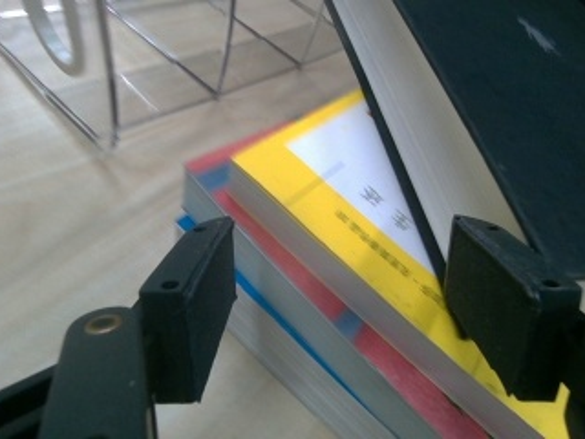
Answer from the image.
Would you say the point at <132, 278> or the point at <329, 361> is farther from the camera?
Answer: the point at <132, 278>
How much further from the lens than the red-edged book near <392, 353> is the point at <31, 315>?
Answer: 3.0 centimetres
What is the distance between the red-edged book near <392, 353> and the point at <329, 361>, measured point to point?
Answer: 2.1 centimetres
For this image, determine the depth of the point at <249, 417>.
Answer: 14.3 centimetres
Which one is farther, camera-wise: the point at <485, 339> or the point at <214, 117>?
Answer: the point at <214, 117>
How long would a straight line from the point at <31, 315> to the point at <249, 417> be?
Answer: 8.7 centimetres
